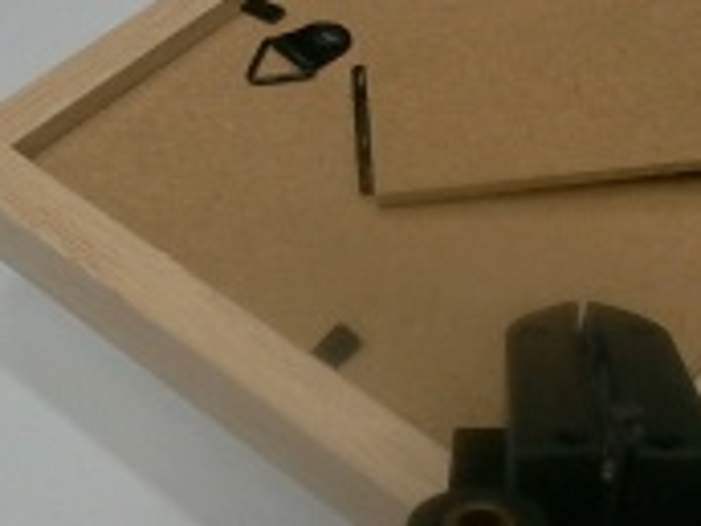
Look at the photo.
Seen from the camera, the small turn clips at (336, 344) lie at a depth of 12.4cm.
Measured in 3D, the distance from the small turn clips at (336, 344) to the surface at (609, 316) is 4.3cm.
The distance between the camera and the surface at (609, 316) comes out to 9.5cm.
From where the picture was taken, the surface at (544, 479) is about 7.4cm away.
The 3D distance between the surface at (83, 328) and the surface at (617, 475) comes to 11.2cm.
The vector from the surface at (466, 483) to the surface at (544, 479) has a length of 0.9cm.
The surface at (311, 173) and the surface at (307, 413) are 4.3cm apart.
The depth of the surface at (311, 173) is 14.3cm.
